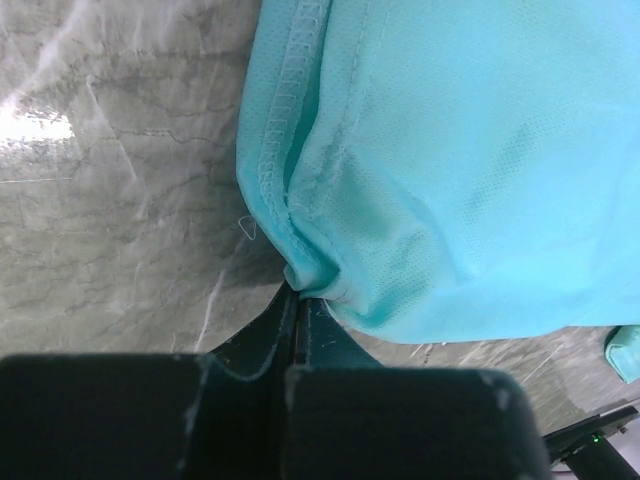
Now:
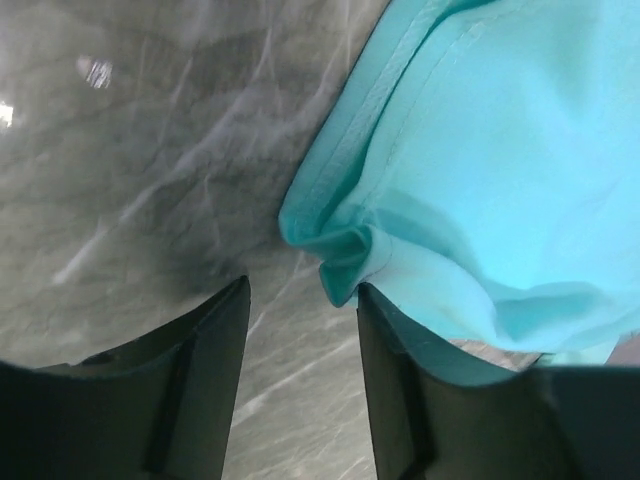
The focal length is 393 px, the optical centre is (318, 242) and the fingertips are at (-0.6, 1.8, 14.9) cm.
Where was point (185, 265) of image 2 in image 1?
[99, 205]
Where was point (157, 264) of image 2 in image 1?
[62, 204]
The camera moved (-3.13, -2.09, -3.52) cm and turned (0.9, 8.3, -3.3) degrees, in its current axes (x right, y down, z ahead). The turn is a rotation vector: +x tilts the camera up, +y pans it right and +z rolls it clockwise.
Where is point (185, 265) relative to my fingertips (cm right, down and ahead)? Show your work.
Same point in image 1: (99, 205)
Lens distortion: small
Without the rotation = (99, 205) rotated by (-0.9, -8.3, 3.3) degrees = (20, 192)
Disparity in x = 20 − 185 = -165 px
Pixels from centre = 20 − 318 = -298 px
Depth = (focal length × move right − pixels from centre × move ahead) ÷ disparity = (393 × (-3.13) − (-298) × (-3.52)) ÷ (-165) = (-1230.09 − 1048.96) ÷ (-165) = -2279.05 ÷ (-165) = 13.8 cm
Right of the camera = (x − centre x) × depth ÷ focal length = (185 − 318) × 13.8 ÷ 393 = -4.7 cm
Down from the camera = (y − centre y) × depth ÷ focal length = (265 − 242) × 13.8 ÷ 393 = 0.8 cm
Offset = (right, down, depth) − fingertips = (-4.7, 0.8, 13.8) − (-0.6, 1.8, 14.9) = (-4.1, -1.0, -1.1) cm
Would the fingertips close on that exact spot? maybe
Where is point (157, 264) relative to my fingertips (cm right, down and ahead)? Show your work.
Same point in image 1: (62, 204)
Lens distortion: small
Without the rotation = (62, 204) rotated by (-0.9, -8.3, 3.3) degrees = (-25, 188)
Disparity in x = -25 − 157 = -182 px
Pixels from centre = -25 − 318 = -343 px
Depth = (focal length × move right − pixels from centre × move ahead) ÷ disparity = (393 × (-3.13) − (-343) × (-3.52)) ÷ (-182) = (-1230.09 − 1207.36) ÷ (-182) = -2437.45 ÷ (-182) = 13.4 cm
Right of the camera = (x − centre x) × depth ÷ focal length = (157 − 318) × 13.4 ÷ 393 = -5.5 cm
Down from the camera = (y − centre y) × depth ÷ focal length = (264 − 242) × 13.4 ÷ 393 = 0.8 cm
Offset = (right, down, depth) − fingertips = (-5.5, 0.8, 13.4) − (-0.6, 1.8, 14.9) = (-4.9, -1.0, -1.5) cm
Would the fingertips close on that exact spot? no
